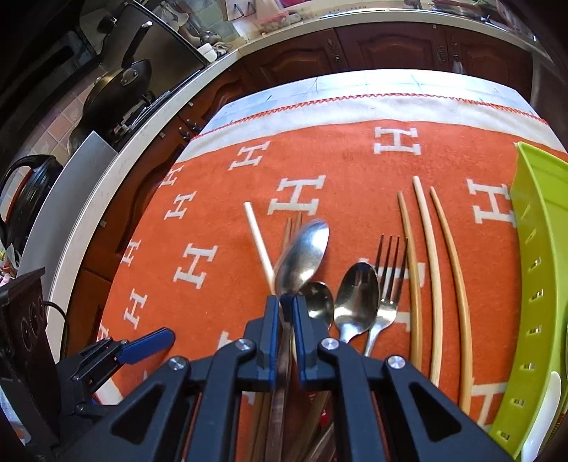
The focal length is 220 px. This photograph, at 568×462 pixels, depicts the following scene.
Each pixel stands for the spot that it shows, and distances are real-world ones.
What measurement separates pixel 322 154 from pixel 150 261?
0.796 ft

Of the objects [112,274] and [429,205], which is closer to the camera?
[429,205]

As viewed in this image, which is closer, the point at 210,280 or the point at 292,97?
the point at 210,280

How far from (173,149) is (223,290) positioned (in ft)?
1.411

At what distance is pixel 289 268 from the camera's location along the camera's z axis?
0.130m

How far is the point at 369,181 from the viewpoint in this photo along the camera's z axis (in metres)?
0.165

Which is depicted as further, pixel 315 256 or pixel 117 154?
pixel 117 154

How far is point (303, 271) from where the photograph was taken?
0.128m

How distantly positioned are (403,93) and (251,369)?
329 mm

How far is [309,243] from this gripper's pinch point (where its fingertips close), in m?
0.040

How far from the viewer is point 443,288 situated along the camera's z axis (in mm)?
106

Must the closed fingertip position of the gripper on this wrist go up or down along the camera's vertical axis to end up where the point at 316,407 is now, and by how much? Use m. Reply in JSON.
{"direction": "down", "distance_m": 0.056}

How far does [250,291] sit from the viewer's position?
0.162 meters

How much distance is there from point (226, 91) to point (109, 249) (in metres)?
0.570

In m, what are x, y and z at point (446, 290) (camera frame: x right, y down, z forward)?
(0.100, 0.028, 0.105)

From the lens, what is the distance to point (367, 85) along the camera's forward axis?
0.250m

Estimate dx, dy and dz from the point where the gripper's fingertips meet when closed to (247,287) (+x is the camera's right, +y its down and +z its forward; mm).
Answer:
(-30, -3, 36)

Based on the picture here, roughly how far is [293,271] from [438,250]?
9.8cm

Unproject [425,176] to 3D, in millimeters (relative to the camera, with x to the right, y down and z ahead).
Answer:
(116, -56, 145)

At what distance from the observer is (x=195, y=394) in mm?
61

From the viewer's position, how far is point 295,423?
0.334 ft

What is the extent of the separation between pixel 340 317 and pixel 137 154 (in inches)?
17.98

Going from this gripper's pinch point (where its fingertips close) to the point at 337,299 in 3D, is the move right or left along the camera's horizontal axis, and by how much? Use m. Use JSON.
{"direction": "right", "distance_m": 0.031}

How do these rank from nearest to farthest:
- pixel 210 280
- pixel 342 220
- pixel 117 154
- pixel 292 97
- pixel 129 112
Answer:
pixel 342 220, pixel 210 280, pixel 292 97, pixel 117 154, pixel 129 112

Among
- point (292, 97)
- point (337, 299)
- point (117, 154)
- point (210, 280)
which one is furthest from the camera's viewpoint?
point (117, 154)

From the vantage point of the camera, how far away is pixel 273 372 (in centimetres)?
6.9

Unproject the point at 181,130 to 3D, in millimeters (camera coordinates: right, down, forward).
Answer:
(-254, -282, 439)
